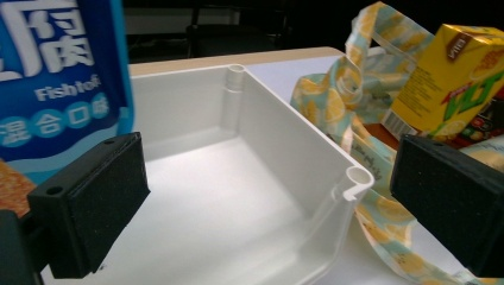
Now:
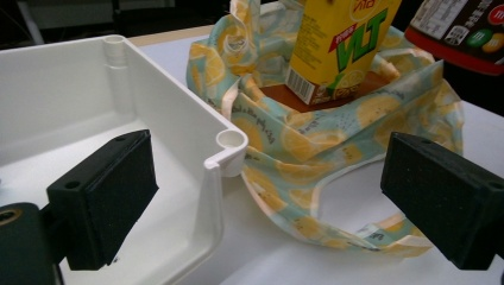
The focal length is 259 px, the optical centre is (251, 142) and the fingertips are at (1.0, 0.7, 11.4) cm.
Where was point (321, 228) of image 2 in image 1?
[427, 268]
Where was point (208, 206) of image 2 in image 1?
[332, 230]
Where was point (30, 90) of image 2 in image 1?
[164, 104]
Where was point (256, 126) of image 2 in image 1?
[363, 162]
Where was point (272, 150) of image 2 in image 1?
[378, 186]
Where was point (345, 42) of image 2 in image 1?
[457, 96]
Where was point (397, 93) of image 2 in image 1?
[502, 149]
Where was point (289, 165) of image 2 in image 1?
[391, 202]
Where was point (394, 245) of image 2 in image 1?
out of view
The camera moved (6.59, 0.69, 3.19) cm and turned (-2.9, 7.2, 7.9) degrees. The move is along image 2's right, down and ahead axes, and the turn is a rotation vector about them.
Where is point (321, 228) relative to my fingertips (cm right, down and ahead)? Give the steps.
In image 1: (427, 268)
Lens distortion: small
Without the rotation = (427, 268) rotated by (2.9, -7.2, -7.9) degrees = (393, 223)
Shift in x = 393 − 321 = 72 px
Pixels from centre = 393 − 251 = 142 px
Depth = (focal length × move right − pixels from centre × move ahead) / shift = (259 × 6.59 − 142 × 3.19) / 72 = (1706.81 − 452.98) / 72 = 1253.83 / 72 = 17.4 cm
Right of the camera = (x − centre x) × depth / focal length = (321 − 251) × 17.4 / 259 = 4.7 cm
Down from the camera = (y − centre y) × depth / focal length = (228 − 142) × 17.4 / 259 = 5.8 cm
Offset = (right, down, depth) − fingertips = (4.7, 5.8, 17.4) − (1.0, 0.7, 11.4) = (3.7, 5.1, 6.0) cm
Between the fingers? no
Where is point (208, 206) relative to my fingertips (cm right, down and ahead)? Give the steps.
In image 1: (332, 230)
Lens distortion: small
Without the rotation = (332, 230) rotated by (2.9, -7.2, -7.9) degrees = (306, 204)
Shift in x = 306 − 208 = 98 px
Pixels from centre = 306 − 251 = 55 px
Depth = (focal length × move right − pixels from centre × move ahead) / shift = (259 × 6.59 − 55 × 3.19) / 98 = (1706.81 − 175.45) / 98 = 1531.36 / 98 = 15.6 cm
Right of the camera = (x − centre x) × depth / focal length = (208 − 251) × 15.6 / 259 = -2.6 cm
Down from the camera = (y − centre y) × depth / focal length = (206 − 142) × 15.6 / 259 = 3.9 cm
Offset = (right, down, depth) − fingertips = (-2.6, 3.9, 15.6) − (1.0, 0.7, 11.4) = (-3.6, 3.2, 4.2) cm
Between the fingers? no
